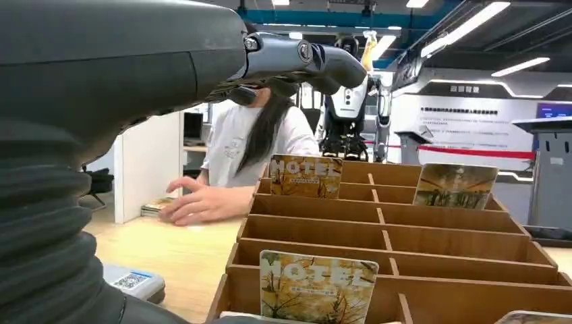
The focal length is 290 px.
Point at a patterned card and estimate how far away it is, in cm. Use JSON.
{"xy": [304, 175], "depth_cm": 22.3}
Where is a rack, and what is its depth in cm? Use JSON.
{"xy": [467, 271], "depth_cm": 16.7}
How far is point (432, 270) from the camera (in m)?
0.170
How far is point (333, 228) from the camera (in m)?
0.203
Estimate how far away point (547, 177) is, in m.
1.269
